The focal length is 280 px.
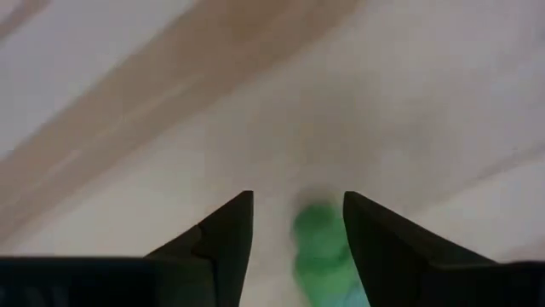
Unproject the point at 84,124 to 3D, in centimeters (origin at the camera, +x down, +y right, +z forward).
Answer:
(-1.4, -9.1, 13.3)

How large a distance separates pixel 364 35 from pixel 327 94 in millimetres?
27

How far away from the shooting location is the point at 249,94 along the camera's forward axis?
122 mm

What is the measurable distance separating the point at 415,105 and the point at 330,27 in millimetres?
48

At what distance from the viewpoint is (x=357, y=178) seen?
130 mm

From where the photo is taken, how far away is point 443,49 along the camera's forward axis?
110 millimetres

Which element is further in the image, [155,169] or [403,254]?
[155,169]

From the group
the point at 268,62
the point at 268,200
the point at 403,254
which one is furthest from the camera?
the point at 268,200

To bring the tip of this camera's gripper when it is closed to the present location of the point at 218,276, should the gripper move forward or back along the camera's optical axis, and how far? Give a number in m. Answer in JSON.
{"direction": "back", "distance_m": 0.046}

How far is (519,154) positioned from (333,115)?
0.272 ft

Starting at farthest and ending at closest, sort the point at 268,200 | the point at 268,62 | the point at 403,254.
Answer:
the point at 268,200, the point at 268,62, the point at 403,254

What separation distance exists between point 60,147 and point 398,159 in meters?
0.163

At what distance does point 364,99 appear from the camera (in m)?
0.118

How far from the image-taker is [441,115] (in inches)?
4.63

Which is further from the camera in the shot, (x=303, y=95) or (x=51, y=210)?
(x=51, y=210)

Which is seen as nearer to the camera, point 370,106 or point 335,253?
point 370,106

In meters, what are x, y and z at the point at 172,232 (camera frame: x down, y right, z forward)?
(0.041, -0.054, 0.148)

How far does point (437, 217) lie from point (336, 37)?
96mm

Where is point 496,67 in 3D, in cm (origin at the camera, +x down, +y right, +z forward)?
(-3.5, 8.9, 11.0)

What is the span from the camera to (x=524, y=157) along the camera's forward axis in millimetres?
120

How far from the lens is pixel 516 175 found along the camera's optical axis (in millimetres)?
123

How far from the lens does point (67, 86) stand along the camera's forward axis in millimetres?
127

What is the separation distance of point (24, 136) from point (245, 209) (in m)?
0.128

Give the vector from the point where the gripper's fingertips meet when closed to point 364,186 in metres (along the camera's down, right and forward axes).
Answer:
(-0.004, 0.033, 0.021)

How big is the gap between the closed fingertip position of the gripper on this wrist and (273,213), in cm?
3.3

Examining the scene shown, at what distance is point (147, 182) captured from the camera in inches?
5.48

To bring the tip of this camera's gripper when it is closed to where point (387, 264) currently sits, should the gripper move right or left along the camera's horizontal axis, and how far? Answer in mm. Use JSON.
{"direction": "right", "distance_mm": 19}
